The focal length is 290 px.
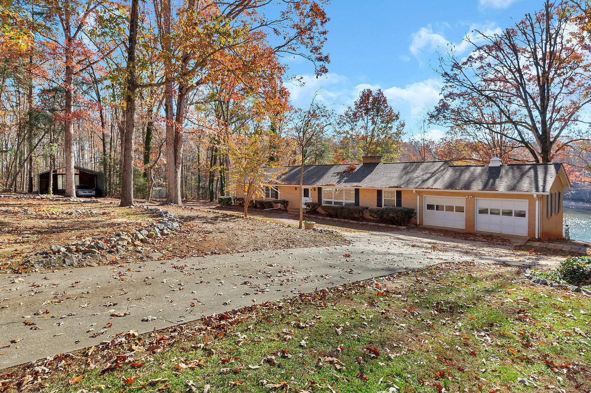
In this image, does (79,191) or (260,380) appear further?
(79,191)

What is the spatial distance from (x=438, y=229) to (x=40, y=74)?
2624 centimetres

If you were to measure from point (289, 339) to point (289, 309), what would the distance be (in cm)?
92

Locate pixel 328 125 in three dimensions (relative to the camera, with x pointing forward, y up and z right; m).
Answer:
(33.63, 8.18, 3.66)

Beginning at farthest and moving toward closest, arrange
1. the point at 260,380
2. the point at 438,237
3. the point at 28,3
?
the point at 438,237, the point at 28,3, the point at 260,380

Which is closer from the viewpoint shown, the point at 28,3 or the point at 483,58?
the point at 28,3

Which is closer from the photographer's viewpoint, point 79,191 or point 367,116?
point 79,191

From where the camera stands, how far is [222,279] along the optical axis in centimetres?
582

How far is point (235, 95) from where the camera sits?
16.3m

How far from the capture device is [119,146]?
32.4 m

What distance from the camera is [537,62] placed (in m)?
19.5

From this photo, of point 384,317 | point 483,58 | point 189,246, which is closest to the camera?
point 384,317

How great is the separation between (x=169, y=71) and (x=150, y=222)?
538 centimetres

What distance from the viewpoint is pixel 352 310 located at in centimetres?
475

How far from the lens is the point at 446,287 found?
6.12 meters

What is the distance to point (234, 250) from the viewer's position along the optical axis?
8.21m

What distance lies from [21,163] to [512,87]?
4504cm

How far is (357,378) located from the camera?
307 centimetres

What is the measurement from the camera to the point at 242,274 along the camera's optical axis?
6175mm

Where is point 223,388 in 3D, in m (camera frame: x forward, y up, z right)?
(2.73, -1.77, -0.67)

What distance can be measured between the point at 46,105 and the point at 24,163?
55.3 feet

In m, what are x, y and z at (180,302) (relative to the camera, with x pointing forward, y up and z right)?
(4.57, -1.66, -1.81)

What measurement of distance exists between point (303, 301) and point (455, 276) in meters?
4.06
